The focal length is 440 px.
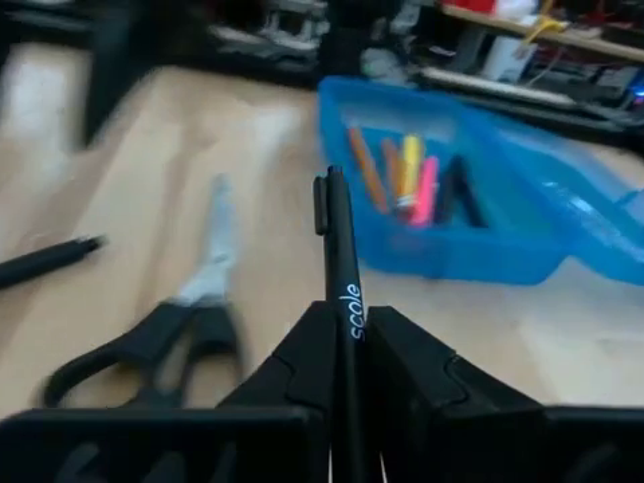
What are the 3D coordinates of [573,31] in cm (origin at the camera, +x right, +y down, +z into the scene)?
(111.3, -93.2, 195.0)

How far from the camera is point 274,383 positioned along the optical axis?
0.064 metres

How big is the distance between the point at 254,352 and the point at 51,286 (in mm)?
95

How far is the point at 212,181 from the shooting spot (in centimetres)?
27.8

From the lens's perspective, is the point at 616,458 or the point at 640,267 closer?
the point at 616,458

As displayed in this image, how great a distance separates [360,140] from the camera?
0.357 m

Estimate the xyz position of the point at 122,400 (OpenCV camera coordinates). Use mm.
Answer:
(-72, 58, 153)

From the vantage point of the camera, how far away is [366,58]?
447 mm

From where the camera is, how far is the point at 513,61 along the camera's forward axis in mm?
3555

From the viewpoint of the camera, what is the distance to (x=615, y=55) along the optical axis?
199.8 centimetres

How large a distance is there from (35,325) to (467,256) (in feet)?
0.680

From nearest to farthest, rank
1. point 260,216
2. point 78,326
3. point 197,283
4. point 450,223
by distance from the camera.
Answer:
1. point 78,326
2. point 197,283
3. point 260,216
4. point 450,223

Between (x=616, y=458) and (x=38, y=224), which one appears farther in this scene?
(x=38, y=224)

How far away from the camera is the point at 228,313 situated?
189 mm

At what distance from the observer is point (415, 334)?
0.277ft

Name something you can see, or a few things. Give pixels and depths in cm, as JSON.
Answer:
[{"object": "slim black pen", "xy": [340, 281], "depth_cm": 10.6}]

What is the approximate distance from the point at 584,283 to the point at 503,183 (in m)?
0.090

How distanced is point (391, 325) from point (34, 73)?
0.388m
